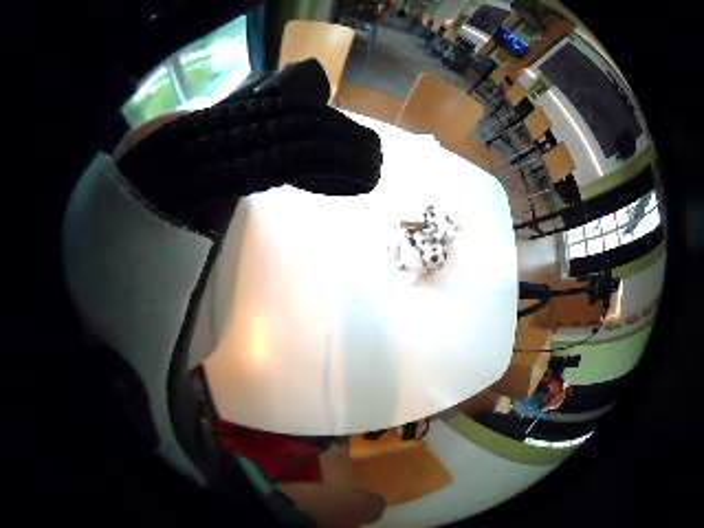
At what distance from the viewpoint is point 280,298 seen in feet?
0.90

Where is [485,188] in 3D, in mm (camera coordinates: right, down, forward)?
(429, -222, 443)

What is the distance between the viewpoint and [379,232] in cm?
33.0

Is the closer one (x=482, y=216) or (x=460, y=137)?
(x=482, y=216)

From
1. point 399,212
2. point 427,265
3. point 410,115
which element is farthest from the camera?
point 410,115

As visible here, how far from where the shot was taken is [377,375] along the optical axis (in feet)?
0.92

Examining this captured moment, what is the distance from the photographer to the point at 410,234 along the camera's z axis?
26.7cm

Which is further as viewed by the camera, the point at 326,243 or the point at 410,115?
the point at 410,115

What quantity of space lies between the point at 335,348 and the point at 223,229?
1.032ft

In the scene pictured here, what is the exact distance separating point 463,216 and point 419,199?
0.14 meters

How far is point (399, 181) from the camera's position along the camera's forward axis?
36.3 centimetres

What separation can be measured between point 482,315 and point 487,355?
0.432 ft

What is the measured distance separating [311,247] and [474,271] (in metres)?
0.40

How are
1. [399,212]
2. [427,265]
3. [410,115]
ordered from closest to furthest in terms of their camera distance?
1. [427,265]
2. [399,212]
3. [410,115]

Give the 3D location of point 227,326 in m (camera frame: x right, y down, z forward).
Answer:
(-0.245, 0.138, 0.244)

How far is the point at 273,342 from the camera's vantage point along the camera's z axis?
25.6 cm

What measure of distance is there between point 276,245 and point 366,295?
0.19 metres

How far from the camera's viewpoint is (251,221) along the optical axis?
287mm

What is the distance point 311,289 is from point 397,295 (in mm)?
164

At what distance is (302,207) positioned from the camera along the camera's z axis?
307 millimetres

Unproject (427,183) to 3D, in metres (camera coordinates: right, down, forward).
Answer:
(0.179, -0.179, 0.382)

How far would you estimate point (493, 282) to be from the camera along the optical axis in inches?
15.05
